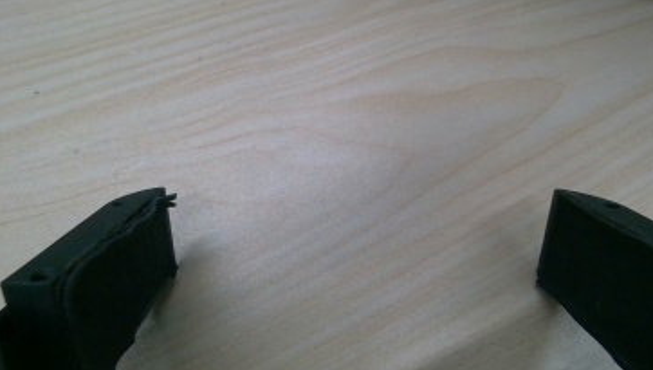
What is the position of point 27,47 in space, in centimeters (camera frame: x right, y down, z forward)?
(-10.2, -4.7, 13.2)

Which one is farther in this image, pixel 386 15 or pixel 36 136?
pixel 386 15

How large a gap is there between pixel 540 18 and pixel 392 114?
0.07 m

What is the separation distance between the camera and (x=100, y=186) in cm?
10.8

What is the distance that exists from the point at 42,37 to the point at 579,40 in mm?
185

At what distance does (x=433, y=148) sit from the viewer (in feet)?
0.37

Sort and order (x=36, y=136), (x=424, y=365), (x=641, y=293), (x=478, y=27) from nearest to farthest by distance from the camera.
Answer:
(x=641, y=293), (x=424, y=365), (x=36, y=136), (x=478, y=27)

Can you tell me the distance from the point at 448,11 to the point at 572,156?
6.6cm

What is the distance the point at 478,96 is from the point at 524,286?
0.193 feet

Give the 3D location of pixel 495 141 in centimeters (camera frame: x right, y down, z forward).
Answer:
(4.9, -1.3, 11.5)

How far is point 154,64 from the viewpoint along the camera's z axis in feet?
0.42

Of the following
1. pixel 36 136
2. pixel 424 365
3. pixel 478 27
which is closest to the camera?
pixel 424 365

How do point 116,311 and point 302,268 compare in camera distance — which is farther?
point 302,268

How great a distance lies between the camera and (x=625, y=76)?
12.7 centimetres

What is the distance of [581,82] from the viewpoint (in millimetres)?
126

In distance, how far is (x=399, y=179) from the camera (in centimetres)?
10.9

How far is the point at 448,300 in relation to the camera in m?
0.09

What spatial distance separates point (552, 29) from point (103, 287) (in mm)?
154

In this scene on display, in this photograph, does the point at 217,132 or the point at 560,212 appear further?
the point at 217,132

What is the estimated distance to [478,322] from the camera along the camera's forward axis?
0.09m

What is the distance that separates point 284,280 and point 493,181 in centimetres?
6.3

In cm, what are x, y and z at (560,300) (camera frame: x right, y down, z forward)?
(5.3, 2.6, 8.8)

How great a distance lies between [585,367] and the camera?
0.288 ft
